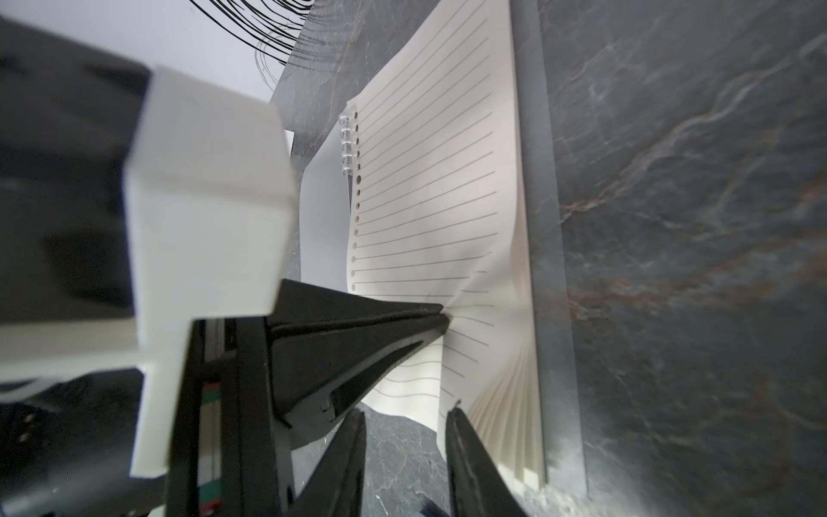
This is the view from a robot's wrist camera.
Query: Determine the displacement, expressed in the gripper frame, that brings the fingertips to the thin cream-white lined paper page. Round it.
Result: Right 2 centimeters, up 4 centimeters, forward 8 centimeters.
